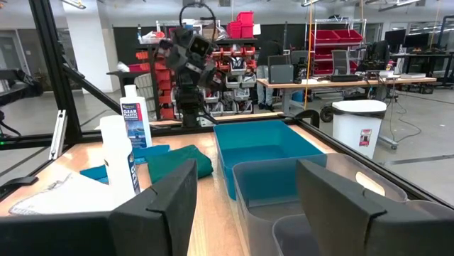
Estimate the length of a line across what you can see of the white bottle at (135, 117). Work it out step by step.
Actual size: about 15.8 cm
Edges: (130, 84), (140, 147)
Size in pixels = sqrt((140 - 130)^2 + (147 - 84)^2) = 64 px
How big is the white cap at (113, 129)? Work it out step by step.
Actual size: about 3.1 cm
Edges: (111, 116), (115, 140)
Size in pixels = sqrt((115 - 111)^2 + (140 - 116)^2) = 24 px
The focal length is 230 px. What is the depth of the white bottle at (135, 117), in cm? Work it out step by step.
Depth = focal length * actual size / size in pixels = 230 * 15.8 / 64 = 56.8 cm
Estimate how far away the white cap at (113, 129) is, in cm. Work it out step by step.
Depth = focal length * actual size / size in pixels = 230 * 3.1 / 24 = 29.7 cm
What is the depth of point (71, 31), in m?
4.667
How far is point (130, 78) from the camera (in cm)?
404.1
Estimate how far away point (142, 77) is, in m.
2.658
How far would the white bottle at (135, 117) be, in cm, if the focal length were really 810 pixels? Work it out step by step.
Depth = focal length * actual size / size in pixels = 810 * 15.8 / 64 = 200.0 cm
